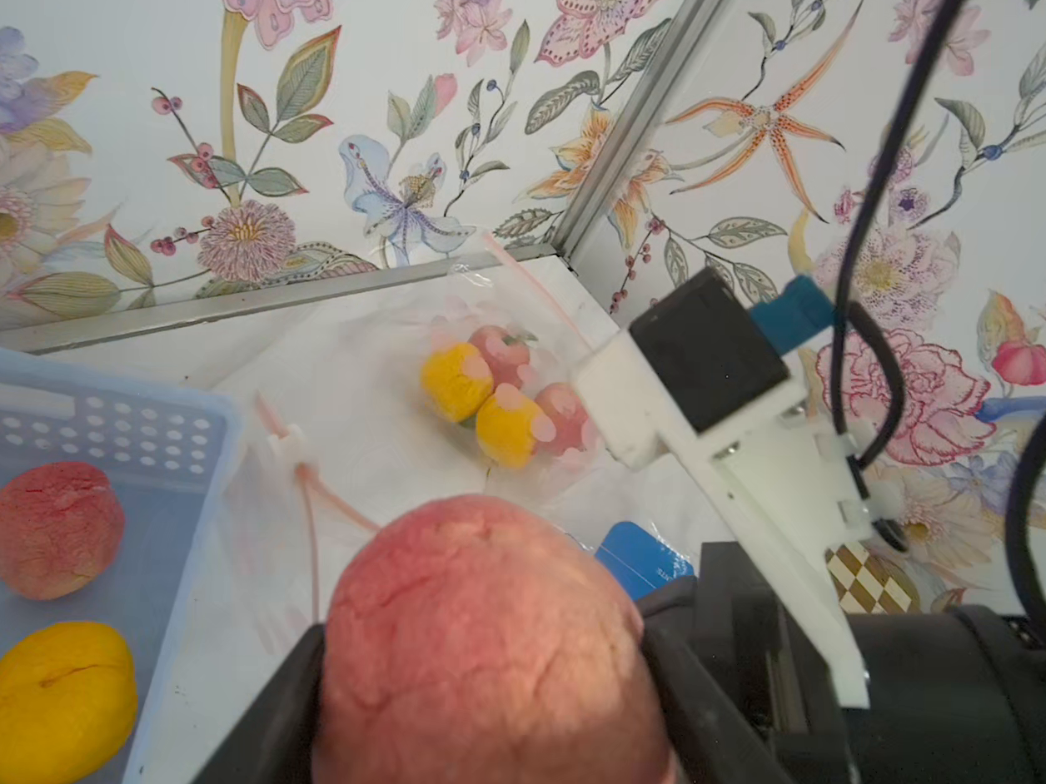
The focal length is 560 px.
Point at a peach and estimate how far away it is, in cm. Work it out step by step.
Location: (57, 519)
Opposite edges: (24, 473), (79, 587)
Span in pixels = sqrt((79 - 24)^2 + (587 - 473)^2) = 127 px
Physical span: about 6.6 cm
Distance = focal length * physical span / span in pixels = 560 * 6.6 / 127 = 29.1 cm
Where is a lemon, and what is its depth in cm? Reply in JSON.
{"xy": [57, 711], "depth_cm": 24.9}
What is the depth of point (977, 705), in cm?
12.1
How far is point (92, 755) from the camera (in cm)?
25.6
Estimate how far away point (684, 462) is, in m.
0.124
